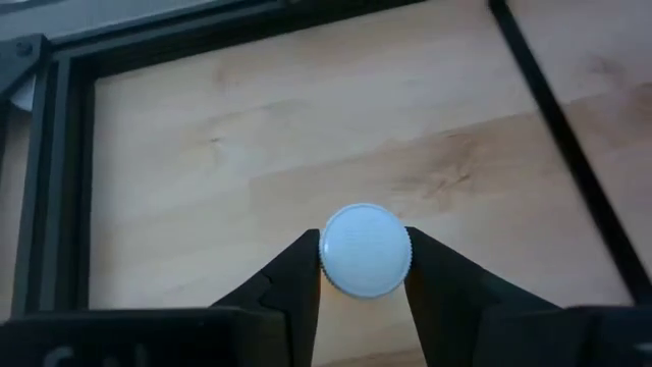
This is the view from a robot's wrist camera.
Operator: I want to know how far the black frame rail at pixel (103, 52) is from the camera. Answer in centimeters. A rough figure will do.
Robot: 20 centimetres.
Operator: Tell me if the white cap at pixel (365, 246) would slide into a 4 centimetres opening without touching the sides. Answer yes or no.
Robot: Yes.
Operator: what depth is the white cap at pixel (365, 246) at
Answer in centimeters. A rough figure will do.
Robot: 9 centimetres.
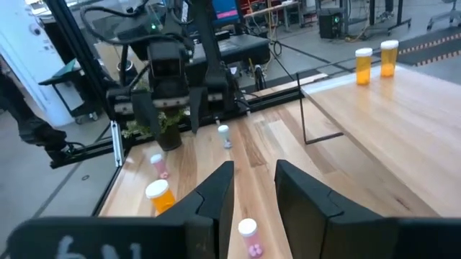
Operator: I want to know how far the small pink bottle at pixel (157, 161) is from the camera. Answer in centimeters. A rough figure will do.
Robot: 56 centimetres.
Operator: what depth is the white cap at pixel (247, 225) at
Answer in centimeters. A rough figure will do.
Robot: 33 centimetres.
